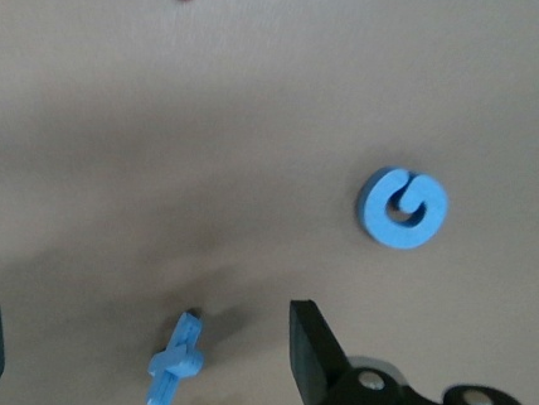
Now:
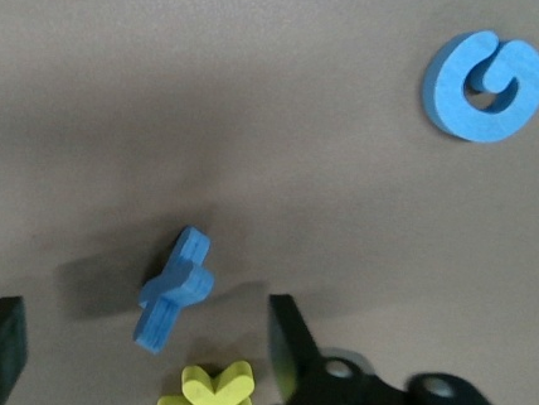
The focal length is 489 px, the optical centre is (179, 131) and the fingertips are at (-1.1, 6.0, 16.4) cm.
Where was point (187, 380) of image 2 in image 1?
out of view
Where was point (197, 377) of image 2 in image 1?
out of view
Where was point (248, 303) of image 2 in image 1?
[234, 370]
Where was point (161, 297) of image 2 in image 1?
[165, 370]
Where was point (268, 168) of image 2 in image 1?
[248, 261]
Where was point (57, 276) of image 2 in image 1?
[85, 350]
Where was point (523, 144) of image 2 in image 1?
[433, 250]
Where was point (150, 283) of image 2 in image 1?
[157, 356]
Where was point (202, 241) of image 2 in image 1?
[195, 326]
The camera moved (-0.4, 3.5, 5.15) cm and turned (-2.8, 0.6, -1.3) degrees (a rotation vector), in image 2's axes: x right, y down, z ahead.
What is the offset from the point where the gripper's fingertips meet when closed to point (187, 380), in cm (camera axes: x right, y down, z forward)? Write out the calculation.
In image 1: out of view, so can't triangulate
Depth by eye ≈ 15.9 cm
Right of the camera = (x - centre x) × depth / focal length = (187 - 179) × 15.9 / 489 = 0.3 cm
Down from the camera = (y - centre y) × depth / focal length = (380 - 131) × 15.9 / 489 = 8.1 cm
Offset = (right, down, depth) - fingertips = (0.3, 8.1, 15.9) - (-1.1, 6.0, 16.4) = (1.4, 2.1, -0.5) cm
Between the fingers? no
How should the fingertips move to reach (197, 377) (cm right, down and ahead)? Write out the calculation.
In image 1: out of view, so can't triangulate
Depth by eye ≈ 16.0 cm
Right of the camera = (x - centre x) × depth / focal length = (197 - 179) × 16.0 / 489 = 0.6 cm
Down from the camera = (y - centre y) × depth / focal length = (377 - 131) × 16.0 / 489 = 8.0 cm
Offset = (right, down, depth) - fingertips = (0.6, 8.0, 16.0) - (-1.1, 6.0, 16.4) = (1.7, 2.0, -0.4) cm
Between the fingers? no
